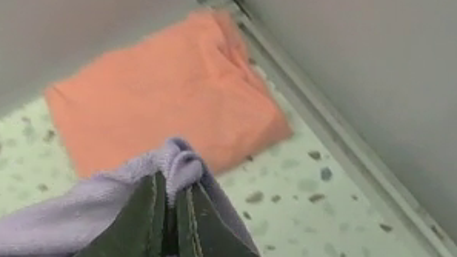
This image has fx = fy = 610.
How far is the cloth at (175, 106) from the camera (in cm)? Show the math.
Actual size ≈ 23.8 cm
Edges: (71, 156), (252, 71)
Apparent size = √((252 − 71)² + (156 − 71)²) = 200 px
Depth = focal length × actual size / apparent size = 610 × 23.8 / 200 = 72.6 cm
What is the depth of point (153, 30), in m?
0.860
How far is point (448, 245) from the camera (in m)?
0.601
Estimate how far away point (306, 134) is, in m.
0.690
